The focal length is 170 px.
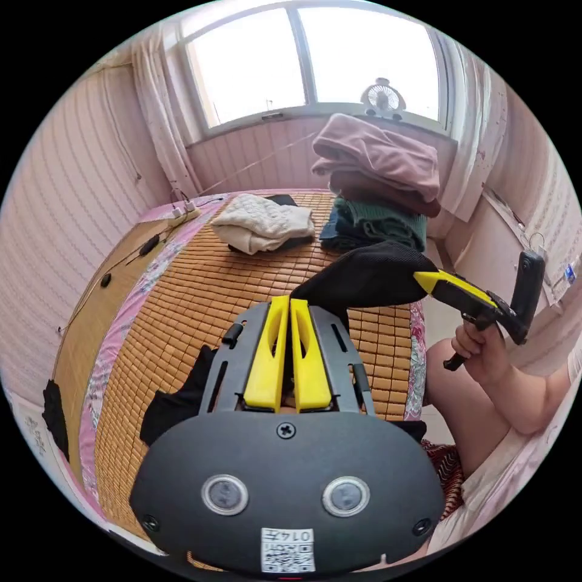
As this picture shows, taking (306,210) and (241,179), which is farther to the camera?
(241,179)

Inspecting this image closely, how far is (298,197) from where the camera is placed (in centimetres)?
68.6

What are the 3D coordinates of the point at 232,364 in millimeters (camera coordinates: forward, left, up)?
(71, 28, -31)

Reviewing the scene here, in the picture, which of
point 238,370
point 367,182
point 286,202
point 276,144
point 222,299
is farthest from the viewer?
point 276,144

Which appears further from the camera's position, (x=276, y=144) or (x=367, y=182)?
(x=276, y=144)

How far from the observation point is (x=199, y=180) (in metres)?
1.237

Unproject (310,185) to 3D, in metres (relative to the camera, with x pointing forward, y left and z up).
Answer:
(1.173, -0.136, 0.875)

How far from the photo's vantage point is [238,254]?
1.729 feet

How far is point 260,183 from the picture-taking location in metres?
1.246

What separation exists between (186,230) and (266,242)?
52.8cm

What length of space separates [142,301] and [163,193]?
4.555ft

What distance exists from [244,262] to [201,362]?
30.8cm

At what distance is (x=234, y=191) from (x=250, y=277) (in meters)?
1.327

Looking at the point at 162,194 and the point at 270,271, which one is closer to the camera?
the point at 270,271

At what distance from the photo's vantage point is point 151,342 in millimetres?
389

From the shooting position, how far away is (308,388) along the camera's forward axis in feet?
0.211

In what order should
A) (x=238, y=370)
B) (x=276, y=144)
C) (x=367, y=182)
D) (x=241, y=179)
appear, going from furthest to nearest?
(x=241, y=179), (x=276, y=144), (x=367, y=182), (x=238, y=370)

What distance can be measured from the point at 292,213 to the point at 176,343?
1.720ft

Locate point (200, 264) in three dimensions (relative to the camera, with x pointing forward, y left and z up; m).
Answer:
(0.532, 0.320, 0.114)

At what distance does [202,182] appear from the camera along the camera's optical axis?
1.262 metres

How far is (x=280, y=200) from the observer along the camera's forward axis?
581 mm

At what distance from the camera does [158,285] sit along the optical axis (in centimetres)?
51.4

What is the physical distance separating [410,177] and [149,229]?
1.354 m
